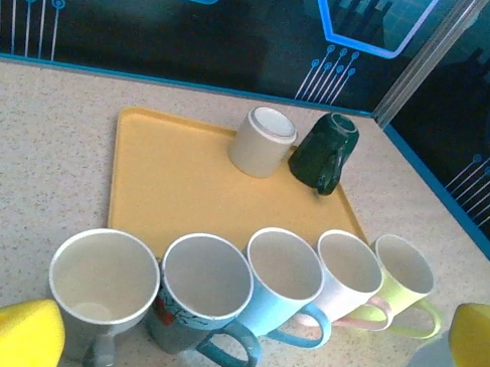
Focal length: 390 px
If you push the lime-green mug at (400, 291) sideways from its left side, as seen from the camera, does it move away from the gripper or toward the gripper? away from the gripper
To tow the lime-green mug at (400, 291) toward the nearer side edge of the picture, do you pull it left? no
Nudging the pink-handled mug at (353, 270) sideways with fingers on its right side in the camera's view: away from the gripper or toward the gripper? toward the gripper
